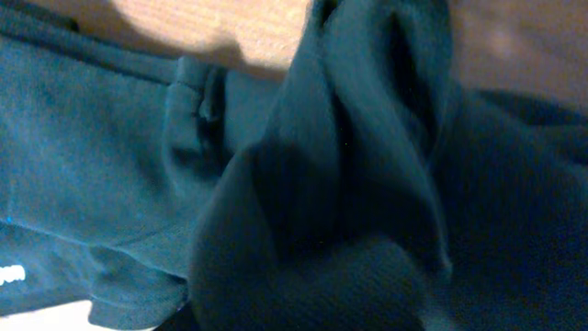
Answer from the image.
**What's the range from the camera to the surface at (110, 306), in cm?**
14.6 cm

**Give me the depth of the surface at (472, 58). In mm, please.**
120 mm

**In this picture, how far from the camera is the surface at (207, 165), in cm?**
12.4 cm

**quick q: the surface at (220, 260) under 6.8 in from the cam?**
Yep

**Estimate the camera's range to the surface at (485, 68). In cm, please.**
11.9 cm

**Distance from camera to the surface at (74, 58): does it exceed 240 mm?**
Nope

